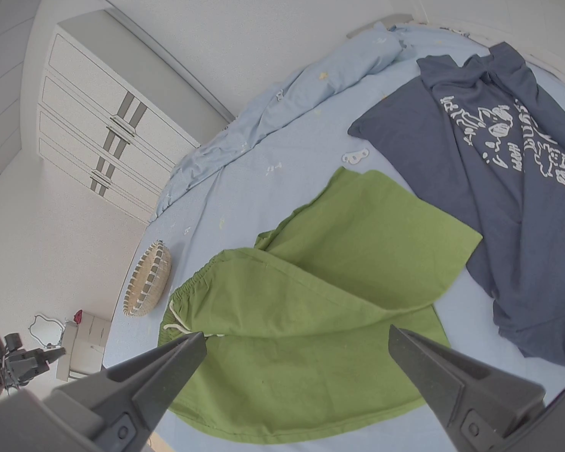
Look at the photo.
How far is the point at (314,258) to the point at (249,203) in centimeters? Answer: 27.0 cm
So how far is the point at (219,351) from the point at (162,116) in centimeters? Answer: 146.3 cm
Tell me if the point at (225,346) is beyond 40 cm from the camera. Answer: No
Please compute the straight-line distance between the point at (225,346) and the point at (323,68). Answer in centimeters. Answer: 79.8 cm
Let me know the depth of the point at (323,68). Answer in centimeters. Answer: 54.5 cm
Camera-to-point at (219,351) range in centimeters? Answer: 28.8 cm
